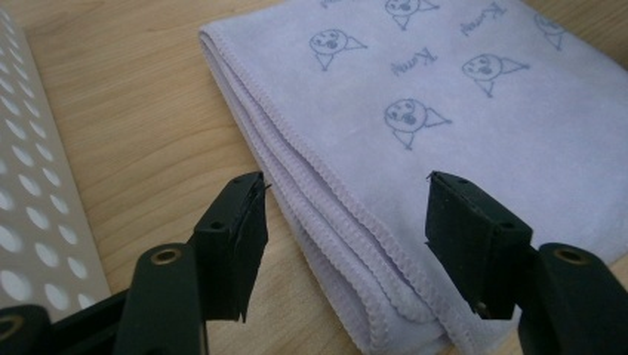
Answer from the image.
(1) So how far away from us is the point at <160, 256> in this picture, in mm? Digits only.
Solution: 67
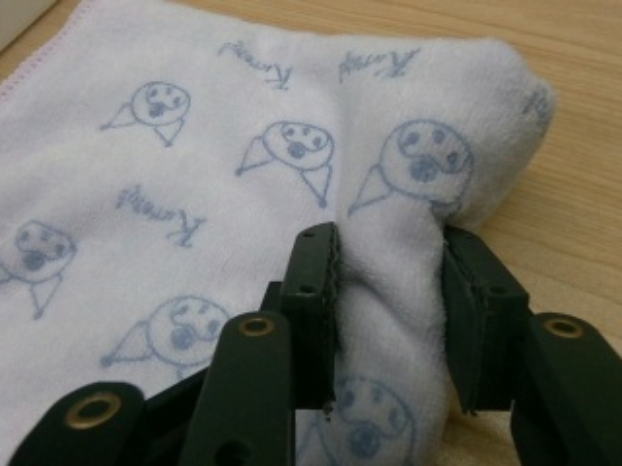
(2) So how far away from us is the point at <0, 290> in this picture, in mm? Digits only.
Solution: 107
